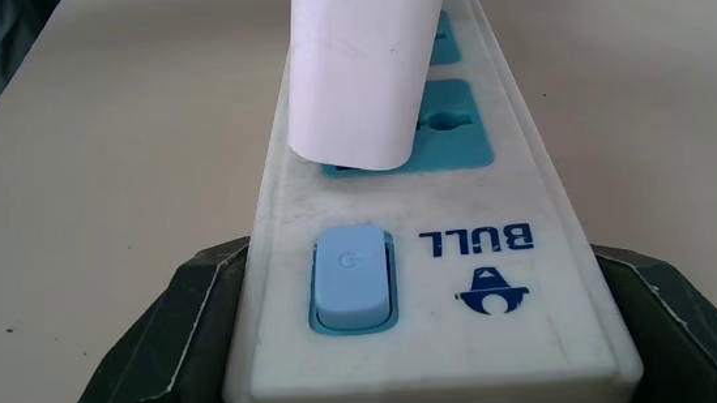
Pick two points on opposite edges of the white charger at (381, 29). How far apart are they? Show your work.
Physical size ~ 2.4 cm
Opposite edges: (289, 26), (436, 32)
Apparent size = sqrt((436 - 289)**2 + (32 - 26)**2) = 147 px
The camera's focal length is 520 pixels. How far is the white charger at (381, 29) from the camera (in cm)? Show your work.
Depth = focal length * physical size / apparent size = 520 * 2.4 / 147 = 8.5 cm
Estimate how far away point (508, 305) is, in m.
0.074
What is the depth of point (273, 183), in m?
0.096
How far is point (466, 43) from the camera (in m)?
0.134
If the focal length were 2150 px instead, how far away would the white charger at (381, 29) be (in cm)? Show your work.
Depth = focal length * physical size / apparent size = 2150 * 2.4 / 147 = 35.1 cm
